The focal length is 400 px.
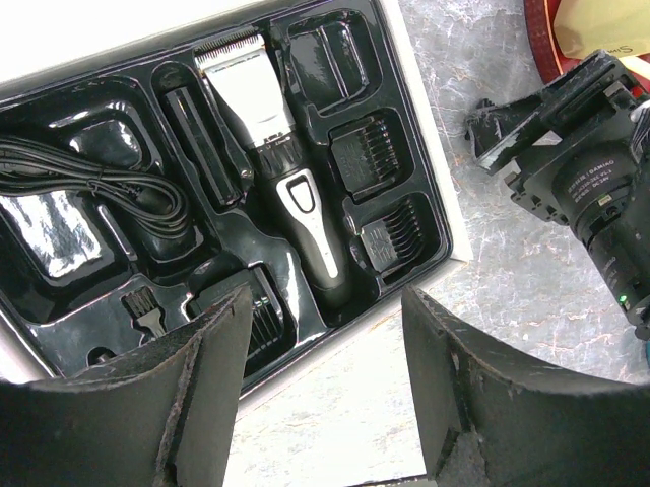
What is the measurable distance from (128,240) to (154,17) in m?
0.111

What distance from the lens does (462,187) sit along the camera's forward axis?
36.2 cm

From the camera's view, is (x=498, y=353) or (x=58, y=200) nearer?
(x=498, y=353)

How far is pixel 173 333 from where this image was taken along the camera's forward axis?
9.8 cm

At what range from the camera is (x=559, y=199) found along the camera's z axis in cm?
27.0

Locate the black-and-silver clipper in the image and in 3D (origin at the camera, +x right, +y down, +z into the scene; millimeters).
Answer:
[289, 193], at (-24, -31, 239)

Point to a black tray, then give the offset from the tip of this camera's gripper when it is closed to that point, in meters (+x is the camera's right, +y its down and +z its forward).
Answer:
(427, 203), offset (0.069, -0.048, 0.131)

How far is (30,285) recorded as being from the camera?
194mm

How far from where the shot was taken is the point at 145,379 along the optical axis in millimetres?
66

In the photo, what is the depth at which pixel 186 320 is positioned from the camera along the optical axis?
223 mm

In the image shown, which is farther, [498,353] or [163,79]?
[163,79]

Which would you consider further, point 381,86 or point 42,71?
point 381,86

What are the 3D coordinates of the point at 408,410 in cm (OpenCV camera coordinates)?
(7.5, 15.8, 37.8)

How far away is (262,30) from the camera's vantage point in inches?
8.79

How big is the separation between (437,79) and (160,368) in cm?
32.6

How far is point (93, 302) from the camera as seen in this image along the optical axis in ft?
0.661

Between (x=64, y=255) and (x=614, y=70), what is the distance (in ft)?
1.071

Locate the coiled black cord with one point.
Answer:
(91, 188)

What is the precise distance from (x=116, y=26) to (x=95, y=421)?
0.190 meters

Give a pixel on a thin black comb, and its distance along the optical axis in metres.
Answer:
(208, 152), 0.216 metres

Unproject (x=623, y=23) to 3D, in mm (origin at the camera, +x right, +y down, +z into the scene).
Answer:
(232, -176, 313)
